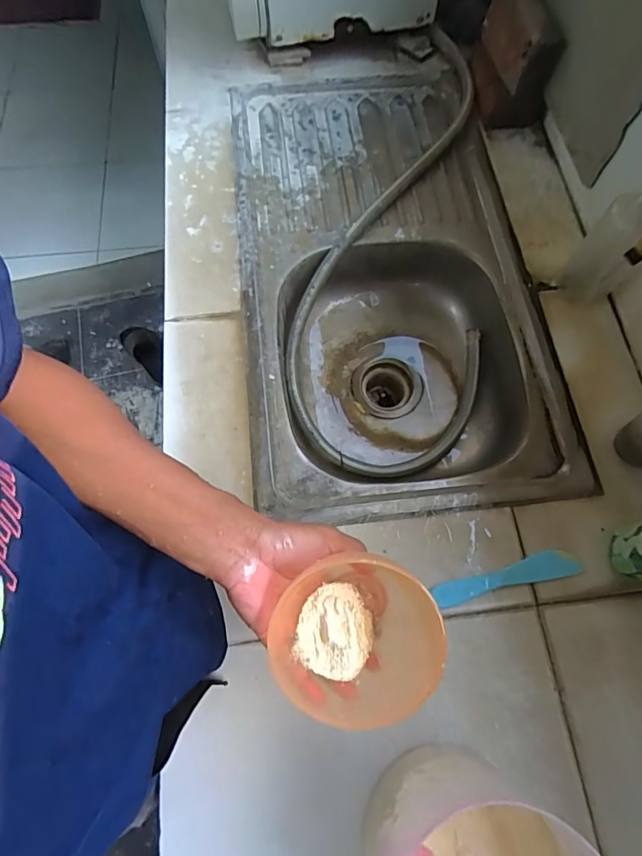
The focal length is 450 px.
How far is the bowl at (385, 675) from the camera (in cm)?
33.7
